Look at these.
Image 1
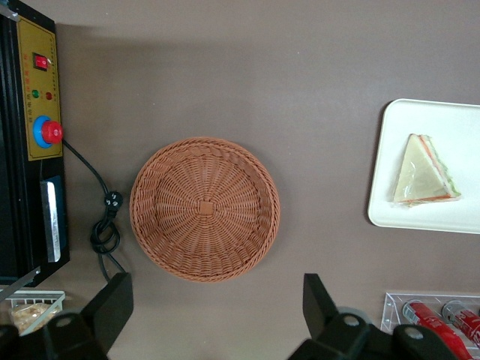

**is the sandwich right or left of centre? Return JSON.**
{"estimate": "right"}

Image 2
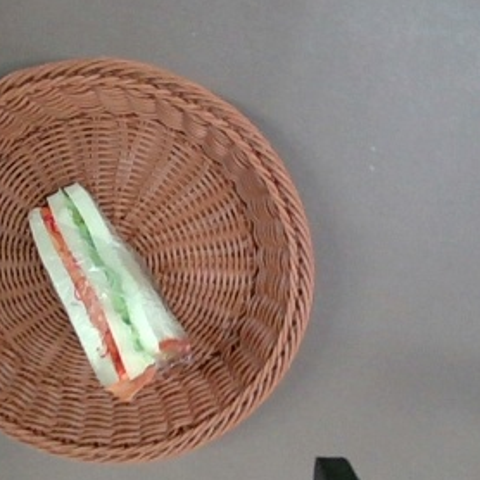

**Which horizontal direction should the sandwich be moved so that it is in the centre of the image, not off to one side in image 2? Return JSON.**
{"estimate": "right"}

